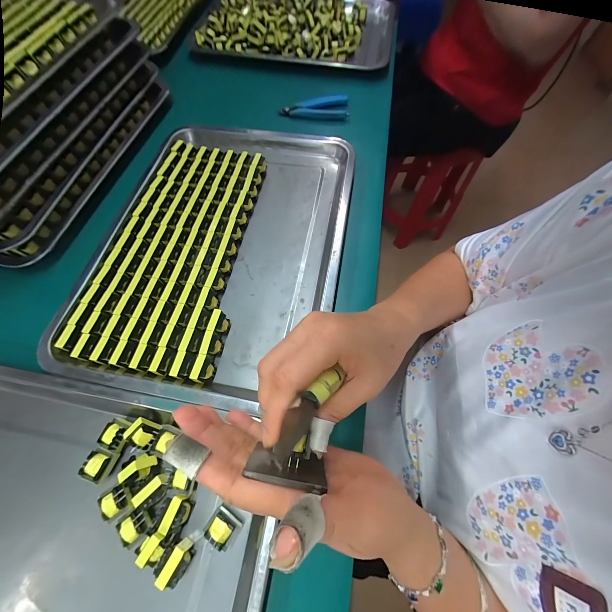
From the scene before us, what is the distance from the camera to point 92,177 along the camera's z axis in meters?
0.38

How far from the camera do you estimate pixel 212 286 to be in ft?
0.94

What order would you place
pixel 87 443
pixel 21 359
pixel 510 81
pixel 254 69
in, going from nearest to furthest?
pixel 87 443 < pixel 21 359 < pixel 254 69 < pixel 510 81

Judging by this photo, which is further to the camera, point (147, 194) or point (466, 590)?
point (147, 194)

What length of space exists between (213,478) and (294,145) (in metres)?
0.42

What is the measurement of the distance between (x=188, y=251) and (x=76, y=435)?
0.21m

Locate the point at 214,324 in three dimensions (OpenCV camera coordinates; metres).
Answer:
(-0.093, 0.019, 0.264)

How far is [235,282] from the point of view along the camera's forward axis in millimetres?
313

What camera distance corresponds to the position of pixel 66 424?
0.25 m

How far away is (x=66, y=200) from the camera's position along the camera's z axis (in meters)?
0.35

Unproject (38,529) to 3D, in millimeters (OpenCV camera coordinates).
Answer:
(-223, 186, 216)

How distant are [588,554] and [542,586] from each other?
38 millimetres

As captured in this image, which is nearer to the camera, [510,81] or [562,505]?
[562,505]

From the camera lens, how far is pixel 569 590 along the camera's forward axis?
0.15 metres

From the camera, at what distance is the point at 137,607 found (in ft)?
0.66

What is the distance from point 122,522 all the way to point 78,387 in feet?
0.40

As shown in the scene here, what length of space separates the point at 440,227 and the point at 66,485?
152.9 cm

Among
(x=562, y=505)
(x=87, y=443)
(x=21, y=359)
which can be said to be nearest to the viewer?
(x=562, y=505)

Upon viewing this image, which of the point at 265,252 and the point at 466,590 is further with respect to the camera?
the point at 265,252

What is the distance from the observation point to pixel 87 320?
0.27 metres

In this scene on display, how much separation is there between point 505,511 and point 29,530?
0.38 metres

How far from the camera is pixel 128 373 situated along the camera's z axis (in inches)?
9.90

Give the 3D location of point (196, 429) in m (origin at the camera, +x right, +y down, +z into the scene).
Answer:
(-0.070, 0.078, 0.164)
